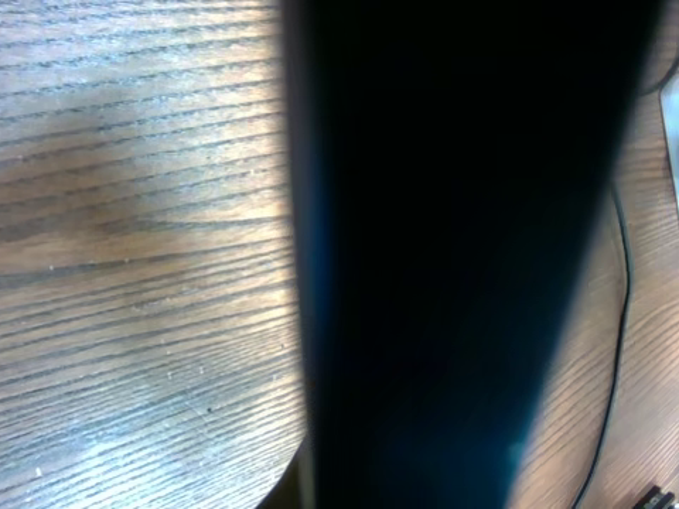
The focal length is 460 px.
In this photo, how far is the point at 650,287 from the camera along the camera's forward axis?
0.416 m

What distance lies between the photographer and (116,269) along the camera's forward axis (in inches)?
7.04

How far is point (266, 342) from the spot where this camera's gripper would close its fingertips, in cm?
12.6

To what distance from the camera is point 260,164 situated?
205mm

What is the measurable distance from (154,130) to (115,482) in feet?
0.460

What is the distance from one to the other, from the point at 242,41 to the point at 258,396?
157mm

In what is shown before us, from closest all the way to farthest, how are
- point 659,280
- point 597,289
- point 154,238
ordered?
point 154,238 < point 597,289 < point 659,280

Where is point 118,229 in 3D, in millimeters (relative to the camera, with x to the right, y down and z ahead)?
(-84, -9, 178)

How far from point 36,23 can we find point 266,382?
0.164 m

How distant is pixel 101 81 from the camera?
0.556 feet

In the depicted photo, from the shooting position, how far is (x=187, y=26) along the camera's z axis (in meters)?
0.183

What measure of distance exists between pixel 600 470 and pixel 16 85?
1.611ft

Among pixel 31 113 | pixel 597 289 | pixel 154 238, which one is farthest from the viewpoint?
pixel 597 289

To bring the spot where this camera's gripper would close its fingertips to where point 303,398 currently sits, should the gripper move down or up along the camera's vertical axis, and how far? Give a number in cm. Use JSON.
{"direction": "down", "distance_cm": 3.7}

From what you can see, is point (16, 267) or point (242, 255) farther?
point (242, 255)

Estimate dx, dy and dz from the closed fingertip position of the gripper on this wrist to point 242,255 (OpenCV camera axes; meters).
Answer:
(-0.046, -0.034, 0.109)

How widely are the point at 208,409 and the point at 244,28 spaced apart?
16.4 cm

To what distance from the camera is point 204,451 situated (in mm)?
205

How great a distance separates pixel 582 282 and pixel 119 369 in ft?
1.066

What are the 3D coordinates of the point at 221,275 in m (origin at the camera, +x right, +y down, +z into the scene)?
(-0.050, 0.009, 0.200)

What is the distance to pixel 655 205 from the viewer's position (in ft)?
1.332

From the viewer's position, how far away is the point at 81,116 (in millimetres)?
168

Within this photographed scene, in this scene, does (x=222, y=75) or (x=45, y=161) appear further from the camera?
(x=222, y=75)

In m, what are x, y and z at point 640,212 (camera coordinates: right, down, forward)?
(0.266, -0.037, 0.391)

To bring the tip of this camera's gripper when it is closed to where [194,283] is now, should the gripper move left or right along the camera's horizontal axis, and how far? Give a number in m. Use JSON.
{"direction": "left", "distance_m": 0.064}

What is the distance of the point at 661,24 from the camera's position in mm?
379
